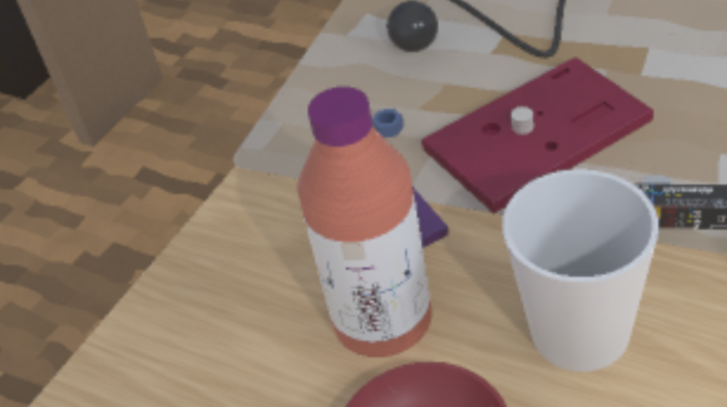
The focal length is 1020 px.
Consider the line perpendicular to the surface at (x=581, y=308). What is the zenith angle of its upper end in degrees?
82

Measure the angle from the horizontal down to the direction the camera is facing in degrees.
44

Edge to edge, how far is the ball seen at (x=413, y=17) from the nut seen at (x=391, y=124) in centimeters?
7

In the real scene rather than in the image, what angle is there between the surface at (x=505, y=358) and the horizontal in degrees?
0

